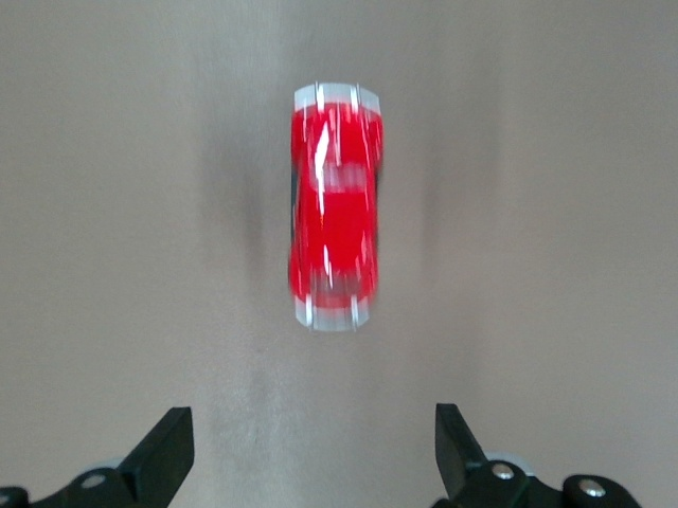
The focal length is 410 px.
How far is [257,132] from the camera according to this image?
0.685 ft

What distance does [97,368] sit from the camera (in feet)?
0.71

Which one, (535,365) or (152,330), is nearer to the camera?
(152,330)

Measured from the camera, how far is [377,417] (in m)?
0.24

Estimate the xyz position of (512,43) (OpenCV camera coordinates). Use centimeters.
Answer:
(9.0, -11.4, 21.5)

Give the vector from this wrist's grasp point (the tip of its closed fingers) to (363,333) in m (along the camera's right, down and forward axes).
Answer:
(0.022, -0.020, 0.065)

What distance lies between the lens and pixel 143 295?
0.21 m

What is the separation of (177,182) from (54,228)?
0.07m

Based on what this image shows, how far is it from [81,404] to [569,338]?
279mm

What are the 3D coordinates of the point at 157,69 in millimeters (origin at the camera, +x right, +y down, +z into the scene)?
(-91, -93, 200)

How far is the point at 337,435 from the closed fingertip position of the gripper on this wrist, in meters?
0.08

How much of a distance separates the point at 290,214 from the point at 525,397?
17.7 cm

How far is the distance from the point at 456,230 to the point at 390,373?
0.09 meters

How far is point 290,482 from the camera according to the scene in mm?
238

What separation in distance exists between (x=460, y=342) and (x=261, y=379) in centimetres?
11.5

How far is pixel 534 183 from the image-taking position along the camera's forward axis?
22.8cm

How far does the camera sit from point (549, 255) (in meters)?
0.23

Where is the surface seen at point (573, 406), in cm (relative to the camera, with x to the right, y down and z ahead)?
(14.2, 9.1, 25.0)

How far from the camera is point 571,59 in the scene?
0.721 ft

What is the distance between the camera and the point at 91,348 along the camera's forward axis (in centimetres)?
21.6

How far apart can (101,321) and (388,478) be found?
0.19m

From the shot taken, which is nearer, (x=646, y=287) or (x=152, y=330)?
(x=152, y=330)

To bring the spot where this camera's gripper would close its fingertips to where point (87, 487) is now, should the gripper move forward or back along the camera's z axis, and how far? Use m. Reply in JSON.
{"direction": "back", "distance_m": 0.063}

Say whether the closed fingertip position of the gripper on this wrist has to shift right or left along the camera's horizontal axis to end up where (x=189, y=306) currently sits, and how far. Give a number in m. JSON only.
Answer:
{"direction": "left", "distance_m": 0.071}

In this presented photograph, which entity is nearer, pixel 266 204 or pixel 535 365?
pixel 266 204
